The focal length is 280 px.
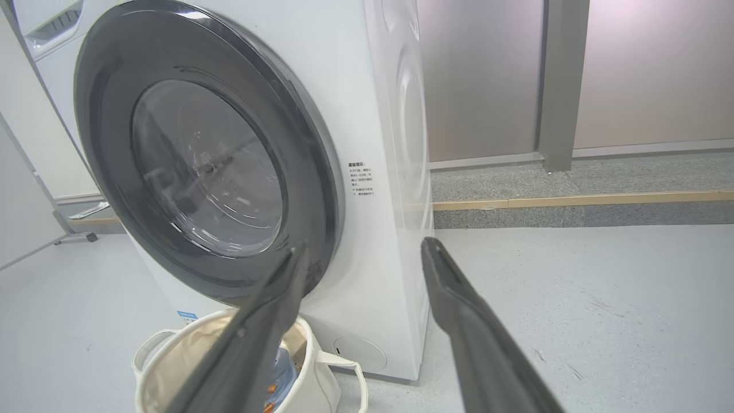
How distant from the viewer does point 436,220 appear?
1087mm

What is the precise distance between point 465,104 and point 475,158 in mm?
237

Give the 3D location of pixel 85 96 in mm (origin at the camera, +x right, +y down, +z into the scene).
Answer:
(-452, -174, 438)

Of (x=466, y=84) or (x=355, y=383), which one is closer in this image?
(x=355, y=383)

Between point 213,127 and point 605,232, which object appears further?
point 605,232

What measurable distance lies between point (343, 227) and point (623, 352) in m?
0.641

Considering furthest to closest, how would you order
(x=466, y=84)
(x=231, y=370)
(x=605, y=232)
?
(x=466, y=84) > (x=605, y=232) > (x=231, y=370)

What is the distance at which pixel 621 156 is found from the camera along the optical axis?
107.7 cm

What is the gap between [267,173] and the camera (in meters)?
0.458

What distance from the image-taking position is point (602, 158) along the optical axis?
1100 millimetres

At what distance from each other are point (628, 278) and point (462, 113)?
0.789 metres

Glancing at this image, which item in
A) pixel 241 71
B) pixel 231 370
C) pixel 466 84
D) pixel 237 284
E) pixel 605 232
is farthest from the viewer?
pixel 466 84

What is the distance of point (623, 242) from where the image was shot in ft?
2.800

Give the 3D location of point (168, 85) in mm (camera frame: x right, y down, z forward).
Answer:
(-302, -182, 426)

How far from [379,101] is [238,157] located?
0.266 meters

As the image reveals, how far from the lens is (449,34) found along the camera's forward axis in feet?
3.474

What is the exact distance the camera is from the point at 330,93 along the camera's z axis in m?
0.346

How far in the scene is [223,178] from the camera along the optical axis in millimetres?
509

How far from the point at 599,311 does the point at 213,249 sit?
2.893ft

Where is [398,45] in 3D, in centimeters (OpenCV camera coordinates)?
(5.4, -24.9, 44.1)

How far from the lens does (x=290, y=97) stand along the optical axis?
0.323m

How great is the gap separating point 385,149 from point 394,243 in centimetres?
13.9

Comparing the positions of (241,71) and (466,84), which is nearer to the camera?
(241,71)
